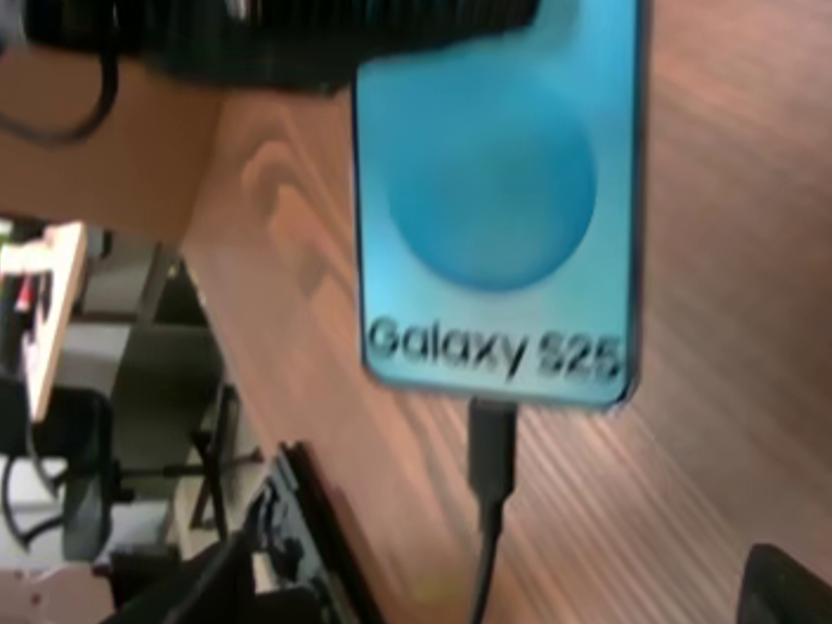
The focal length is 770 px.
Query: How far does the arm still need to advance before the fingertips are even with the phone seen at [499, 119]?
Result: 3.8 inches.
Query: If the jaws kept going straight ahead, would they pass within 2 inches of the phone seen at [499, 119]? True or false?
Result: True.
